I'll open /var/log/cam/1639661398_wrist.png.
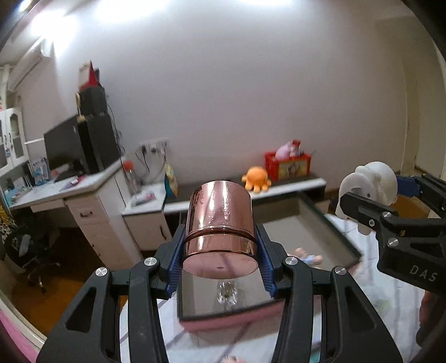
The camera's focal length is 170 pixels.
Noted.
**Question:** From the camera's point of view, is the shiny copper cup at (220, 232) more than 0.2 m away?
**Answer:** no

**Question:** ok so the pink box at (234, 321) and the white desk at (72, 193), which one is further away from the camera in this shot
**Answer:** white desk

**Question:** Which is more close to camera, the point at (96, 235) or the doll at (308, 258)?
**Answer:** doll at (308, 258)

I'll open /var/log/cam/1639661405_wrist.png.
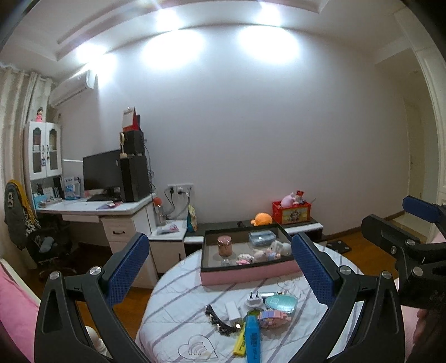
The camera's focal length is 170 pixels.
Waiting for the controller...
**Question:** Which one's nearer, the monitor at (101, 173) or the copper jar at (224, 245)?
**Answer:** copper jar

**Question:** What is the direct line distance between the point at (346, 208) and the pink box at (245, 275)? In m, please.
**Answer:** 1.870

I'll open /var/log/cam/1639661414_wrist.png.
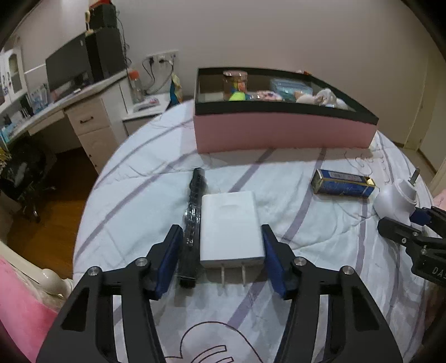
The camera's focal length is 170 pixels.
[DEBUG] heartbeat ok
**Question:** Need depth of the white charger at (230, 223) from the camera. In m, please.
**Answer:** 0.106

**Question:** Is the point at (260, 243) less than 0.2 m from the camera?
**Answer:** yes

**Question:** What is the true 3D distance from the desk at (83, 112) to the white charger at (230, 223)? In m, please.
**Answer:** 1.044

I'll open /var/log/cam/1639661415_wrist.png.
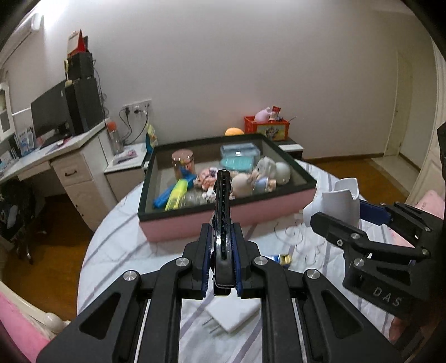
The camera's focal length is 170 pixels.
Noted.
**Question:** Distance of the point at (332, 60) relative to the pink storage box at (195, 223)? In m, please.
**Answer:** 1.909

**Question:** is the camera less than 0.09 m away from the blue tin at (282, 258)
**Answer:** no

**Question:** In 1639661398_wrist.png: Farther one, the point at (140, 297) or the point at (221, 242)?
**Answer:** point at (221, 242)

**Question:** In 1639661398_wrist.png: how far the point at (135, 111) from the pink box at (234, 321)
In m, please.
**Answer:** 1.318

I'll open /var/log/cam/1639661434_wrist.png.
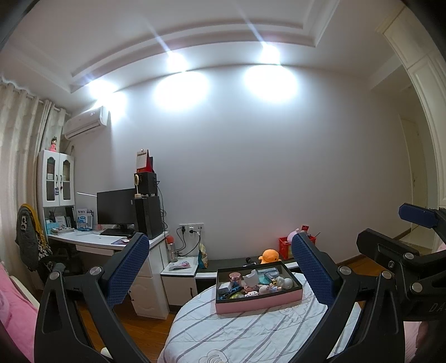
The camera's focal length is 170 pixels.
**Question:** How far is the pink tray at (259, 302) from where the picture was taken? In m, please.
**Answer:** 0.415

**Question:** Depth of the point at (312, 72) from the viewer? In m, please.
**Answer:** 1.651

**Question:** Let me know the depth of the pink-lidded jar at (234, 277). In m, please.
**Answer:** 0.565

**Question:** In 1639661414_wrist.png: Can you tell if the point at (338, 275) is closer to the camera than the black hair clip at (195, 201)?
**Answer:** yes

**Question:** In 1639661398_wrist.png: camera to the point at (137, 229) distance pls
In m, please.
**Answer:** 1.040

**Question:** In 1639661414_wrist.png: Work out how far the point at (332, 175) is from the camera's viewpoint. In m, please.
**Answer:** 0.134

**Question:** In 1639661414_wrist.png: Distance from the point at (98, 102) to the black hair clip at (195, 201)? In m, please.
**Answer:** 0.934

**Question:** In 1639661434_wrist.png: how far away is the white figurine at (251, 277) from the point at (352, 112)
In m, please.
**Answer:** 2.323

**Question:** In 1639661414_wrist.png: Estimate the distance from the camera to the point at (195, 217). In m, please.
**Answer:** 0.115

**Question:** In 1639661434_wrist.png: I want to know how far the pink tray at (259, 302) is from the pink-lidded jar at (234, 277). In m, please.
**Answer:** 0.162

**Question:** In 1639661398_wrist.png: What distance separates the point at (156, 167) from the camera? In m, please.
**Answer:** 1.257

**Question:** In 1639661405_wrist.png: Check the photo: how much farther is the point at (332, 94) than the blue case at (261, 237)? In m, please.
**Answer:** 0.844

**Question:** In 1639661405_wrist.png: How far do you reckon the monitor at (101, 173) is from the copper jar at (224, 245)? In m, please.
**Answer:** 1.451

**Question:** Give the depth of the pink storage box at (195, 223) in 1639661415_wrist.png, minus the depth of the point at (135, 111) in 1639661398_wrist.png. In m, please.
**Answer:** -0.851

